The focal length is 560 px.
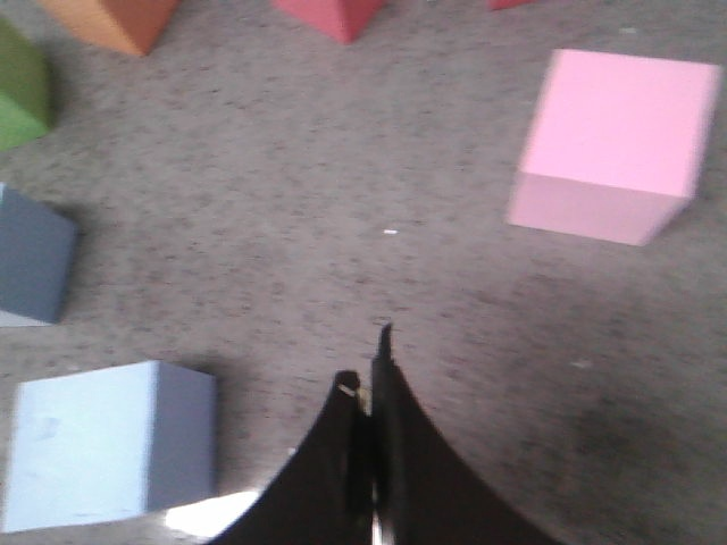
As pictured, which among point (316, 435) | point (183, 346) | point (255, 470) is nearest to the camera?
point (316, 435)

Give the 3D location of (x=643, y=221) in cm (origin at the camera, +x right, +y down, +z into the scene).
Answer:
(12.2, -1.6, 24.3)

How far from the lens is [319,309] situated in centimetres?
28.8

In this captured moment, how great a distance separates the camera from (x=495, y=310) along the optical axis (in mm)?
273

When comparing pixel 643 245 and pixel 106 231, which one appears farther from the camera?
pixel 106 231

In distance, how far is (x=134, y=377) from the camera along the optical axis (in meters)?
0.228

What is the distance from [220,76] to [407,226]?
154 mm

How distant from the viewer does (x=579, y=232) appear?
272mm

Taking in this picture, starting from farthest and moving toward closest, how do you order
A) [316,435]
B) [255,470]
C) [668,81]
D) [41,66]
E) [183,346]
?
[41,66], [183,346], [255,470], [668,81], [316,435]

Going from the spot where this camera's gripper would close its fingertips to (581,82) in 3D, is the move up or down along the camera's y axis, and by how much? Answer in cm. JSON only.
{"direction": "up", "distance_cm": 10.6}

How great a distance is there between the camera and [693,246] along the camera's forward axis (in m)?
0.266

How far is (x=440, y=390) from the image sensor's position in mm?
266

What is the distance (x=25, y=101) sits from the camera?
0.336 meters

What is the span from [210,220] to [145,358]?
81mm

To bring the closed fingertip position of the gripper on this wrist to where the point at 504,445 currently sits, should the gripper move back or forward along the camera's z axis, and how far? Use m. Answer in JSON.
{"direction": "forward", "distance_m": 0.137}

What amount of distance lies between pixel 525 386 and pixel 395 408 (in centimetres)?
18.3

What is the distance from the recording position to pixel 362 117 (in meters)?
0.319

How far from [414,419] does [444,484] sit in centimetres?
1.8

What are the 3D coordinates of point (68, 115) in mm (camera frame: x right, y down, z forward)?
(-183, -91, 355)

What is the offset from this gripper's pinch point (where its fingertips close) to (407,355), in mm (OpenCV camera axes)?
(20, 15, 157)

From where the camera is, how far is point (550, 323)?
0.267 metres

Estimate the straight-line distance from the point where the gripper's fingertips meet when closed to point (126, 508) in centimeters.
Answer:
14.2

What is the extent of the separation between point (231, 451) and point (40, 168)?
0.213m

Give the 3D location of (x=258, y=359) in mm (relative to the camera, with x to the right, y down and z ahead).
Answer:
(-52, 51, 285)

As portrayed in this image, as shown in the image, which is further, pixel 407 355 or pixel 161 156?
pixel 161 156

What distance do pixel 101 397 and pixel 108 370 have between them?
0.036ft
